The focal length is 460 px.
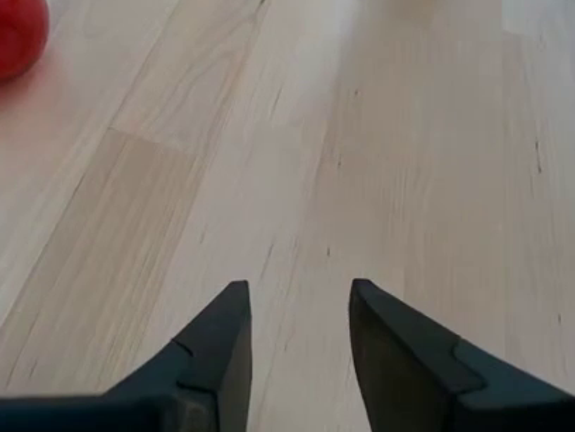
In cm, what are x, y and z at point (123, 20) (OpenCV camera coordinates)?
(-8.3, -9.8, 22.8)

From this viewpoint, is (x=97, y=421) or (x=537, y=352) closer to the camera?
(x=97, y=421)

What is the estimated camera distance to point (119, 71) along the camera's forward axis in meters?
0.213

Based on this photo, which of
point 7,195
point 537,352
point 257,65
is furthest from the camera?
point 257,65

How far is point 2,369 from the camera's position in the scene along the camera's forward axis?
14.3cm

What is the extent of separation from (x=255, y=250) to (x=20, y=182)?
97 millimetres

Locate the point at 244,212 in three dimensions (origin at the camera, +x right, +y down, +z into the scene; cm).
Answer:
(-1.8, -0.1, 19.3)

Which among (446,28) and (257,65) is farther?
(446,28)

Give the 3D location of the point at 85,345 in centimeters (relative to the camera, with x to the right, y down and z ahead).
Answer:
(-7.0, 4.4, 15.3)

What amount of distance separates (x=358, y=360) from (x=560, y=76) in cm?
26.8

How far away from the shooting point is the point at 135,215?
0.180m

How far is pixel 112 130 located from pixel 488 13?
0.248m

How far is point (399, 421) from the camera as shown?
78 millimetres

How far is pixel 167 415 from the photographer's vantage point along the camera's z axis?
35mm

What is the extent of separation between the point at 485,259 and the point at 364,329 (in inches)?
5.48

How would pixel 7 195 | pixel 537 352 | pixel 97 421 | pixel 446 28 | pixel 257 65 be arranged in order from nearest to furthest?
pixel 97 421
pixel 7 195
pixel 537 352
pixel 257 65
pixel 446 28

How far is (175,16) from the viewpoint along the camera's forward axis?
0.784 feet

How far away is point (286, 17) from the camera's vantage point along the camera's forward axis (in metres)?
0.259

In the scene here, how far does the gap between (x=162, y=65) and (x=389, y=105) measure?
0.381ft

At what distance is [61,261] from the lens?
0.539ft

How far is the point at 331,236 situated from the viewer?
0.648 ft

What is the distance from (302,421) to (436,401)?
10.4 cm

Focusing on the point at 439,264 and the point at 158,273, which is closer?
the point at 158,273
